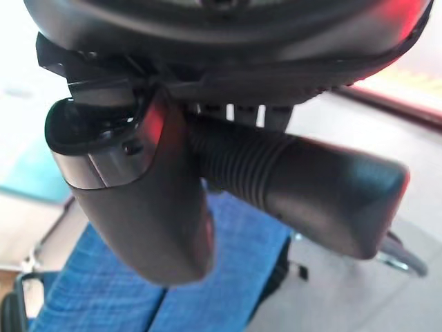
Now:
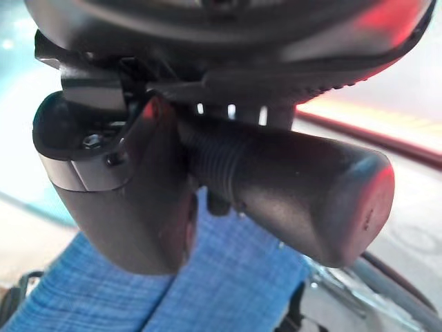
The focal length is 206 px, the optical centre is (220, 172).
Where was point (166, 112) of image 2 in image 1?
moved
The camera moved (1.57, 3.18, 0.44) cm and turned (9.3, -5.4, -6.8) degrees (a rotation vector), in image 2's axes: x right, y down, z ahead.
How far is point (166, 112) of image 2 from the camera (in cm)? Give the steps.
In image 1: it moved, so can't triangulate
Depth ≈ 7.1 cm
